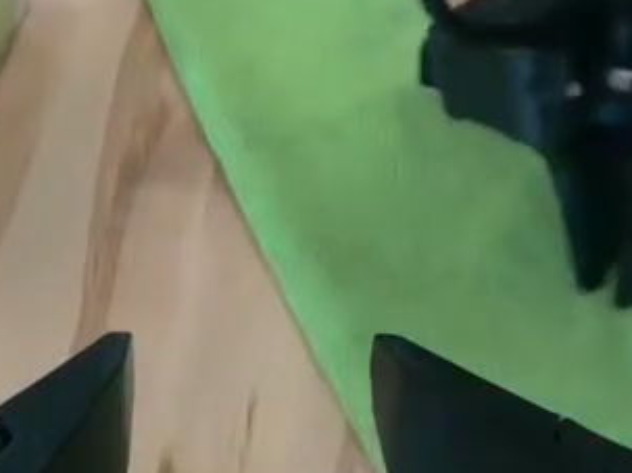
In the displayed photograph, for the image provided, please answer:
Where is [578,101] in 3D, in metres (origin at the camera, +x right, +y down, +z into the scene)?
(0.072, -0.038, 0.206)

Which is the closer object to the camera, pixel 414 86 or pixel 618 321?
pixel 618 321

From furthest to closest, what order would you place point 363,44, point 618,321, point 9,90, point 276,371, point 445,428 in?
point 363,44 > point 9,90 > point 618,321 > point 276,371 > point 445,428

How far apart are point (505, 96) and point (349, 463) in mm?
139

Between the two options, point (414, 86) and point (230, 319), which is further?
point (414, 86)

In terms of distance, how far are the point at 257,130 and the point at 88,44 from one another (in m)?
0.109

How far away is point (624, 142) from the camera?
9.89 inches

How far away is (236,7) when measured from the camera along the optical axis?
37.5cm

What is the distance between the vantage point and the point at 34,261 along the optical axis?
281 millimetres

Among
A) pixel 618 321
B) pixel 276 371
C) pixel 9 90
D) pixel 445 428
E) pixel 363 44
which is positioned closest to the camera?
pixel 445 428

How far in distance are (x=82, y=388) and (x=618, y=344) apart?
0.851 feet

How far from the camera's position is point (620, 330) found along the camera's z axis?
0.971 feet

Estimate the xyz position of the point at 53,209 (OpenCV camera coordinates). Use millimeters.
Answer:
(-121, -13, 296)

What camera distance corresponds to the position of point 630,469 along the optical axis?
69mm

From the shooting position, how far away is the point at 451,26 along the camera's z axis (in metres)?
0.218

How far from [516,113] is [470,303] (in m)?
0.104

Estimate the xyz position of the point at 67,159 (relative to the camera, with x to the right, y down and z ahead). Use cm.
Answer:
(-11.9, -3.7, 31.1)

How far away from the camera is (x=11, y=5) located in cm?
33.7

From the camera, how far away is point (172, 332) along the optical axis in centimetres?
27.2

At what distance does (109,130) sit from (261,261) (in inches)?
4.10

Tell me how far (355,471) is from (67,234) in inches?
6.18

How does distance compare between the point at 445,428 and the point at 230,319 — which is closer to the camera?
the point at 445,428

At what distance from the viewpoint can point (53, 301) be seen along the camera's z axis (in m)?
0.273
